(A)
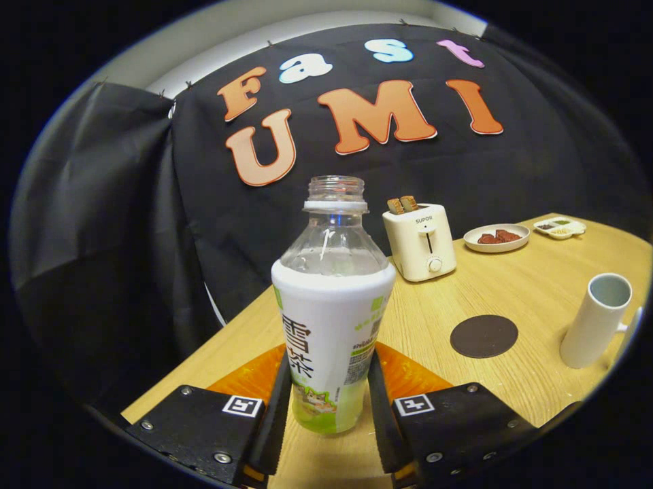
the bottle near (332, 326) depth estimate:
8.3 cm
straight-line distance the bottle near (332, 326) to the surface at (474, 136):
80.2 cm
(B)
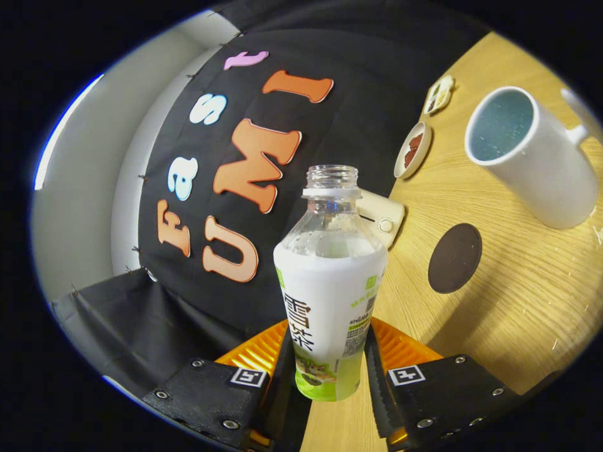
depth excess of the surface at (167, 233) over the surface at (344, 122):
30.4 cm
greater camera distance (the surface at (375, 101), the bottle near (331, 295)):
The surface at (375, 101)
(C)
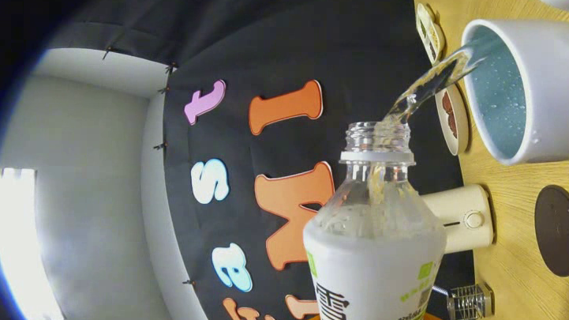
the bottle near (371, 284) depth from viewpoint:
7.1 cm
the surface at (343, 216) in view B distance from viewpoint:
9.2 cm
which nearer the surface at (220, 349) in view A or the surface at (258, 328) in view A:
The surface at (220, 349) in view A
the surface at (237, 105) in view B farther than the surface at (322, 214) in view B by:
60.2 cm
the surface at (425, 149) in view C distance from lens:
60.7 cm
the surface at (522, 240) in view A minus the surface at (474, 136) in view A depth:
-18.5 cm
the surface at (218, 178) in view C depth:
100.8 cm
